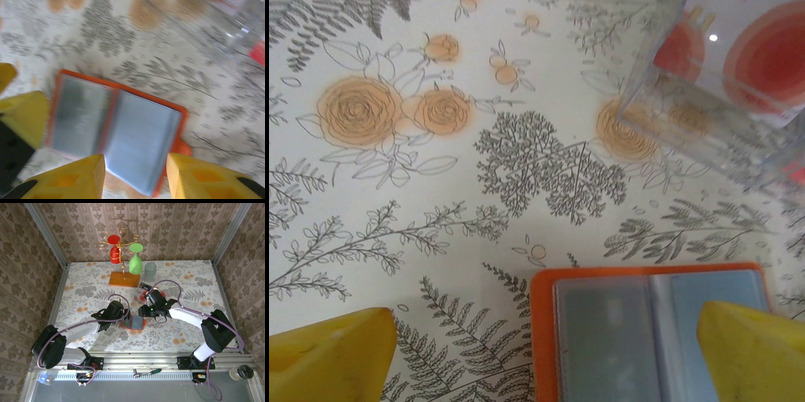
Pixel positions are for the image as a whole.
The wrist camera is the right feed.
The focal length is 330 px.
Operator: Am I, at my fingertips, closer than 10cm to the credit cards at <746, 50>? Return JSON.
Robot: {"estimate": false}
